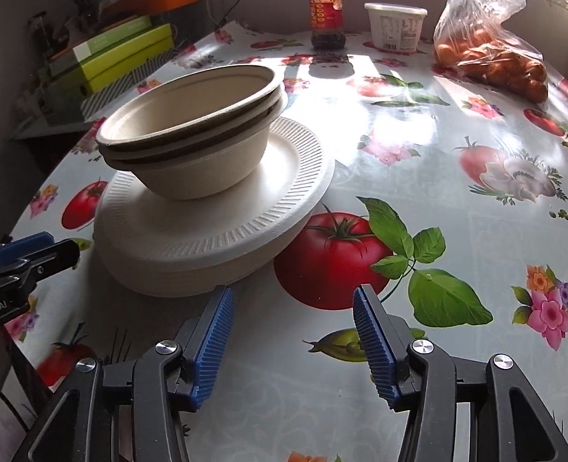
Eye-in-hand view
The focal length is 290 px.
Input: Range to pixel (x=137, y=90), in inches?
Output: Roughly 15.1 inches.
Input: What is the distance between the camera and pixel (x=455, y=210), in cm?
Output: Roughly 16.9 centimeters.
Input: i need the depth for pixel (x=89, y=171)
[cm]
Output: Roughly 28.1 centimeters.
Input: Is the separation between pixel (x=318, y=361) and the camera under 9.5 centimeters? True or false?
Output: False.
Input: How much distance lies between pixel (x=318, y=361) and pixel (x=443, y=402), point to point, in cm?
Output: Roughly 7.8 centimeters.
